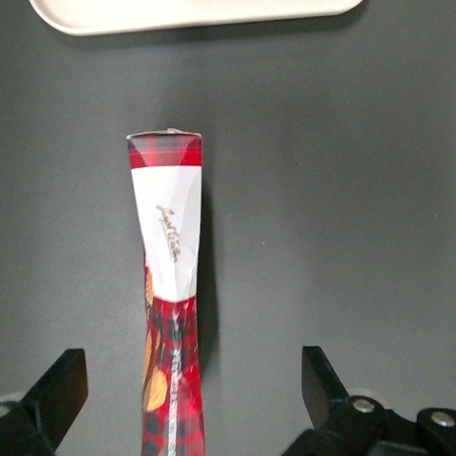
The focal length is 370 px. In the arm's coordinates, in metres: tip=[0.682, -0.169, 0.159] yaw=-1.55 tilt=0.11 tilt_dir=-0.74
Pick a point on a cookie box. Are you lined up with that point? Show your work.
Cookie box: at (168, 313)
Where the gripper would land: (190, 321)
Offset right in the image: about -0.012 m
Offset up in the image: about 0.005 m
Image right, in the arm's axes = (cos(yaw), sin(yaw)) = (cos(-1.55), sin(-1.55)) = (0.021, -1.000)
Image up, in the arm's axes = (-sin(yaw), cos(yaw)) = (1.000, 0.021)
Move = offset right * image right + offset up * image up = -0.012 * (0.021, -1.000) + 0.005 * (1.000, 0.021) = (0.005, 0.012) m
Goal = tip + move = (0.682, -0.169) + (0.005, 0.012) = (0.687, -0.157) m
Distance to move = sqrt(0.005^2 + 0.012^2) = 0.013 m
Lined up (within 0.02 m)? 0.013 < 0.02, so yes
